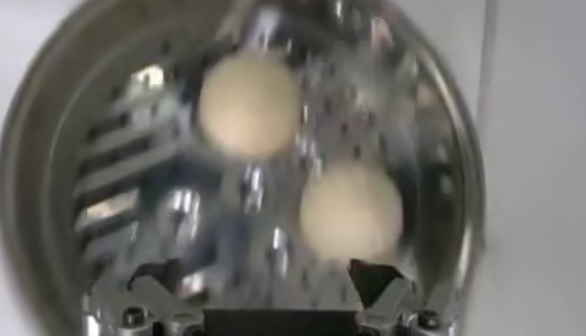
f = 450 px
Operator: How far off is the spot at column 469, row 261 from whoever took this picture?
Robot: 313mm.
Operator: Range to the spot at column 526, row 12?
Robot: 610mm.
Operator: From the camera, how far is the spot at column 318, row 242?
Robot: 334mm.
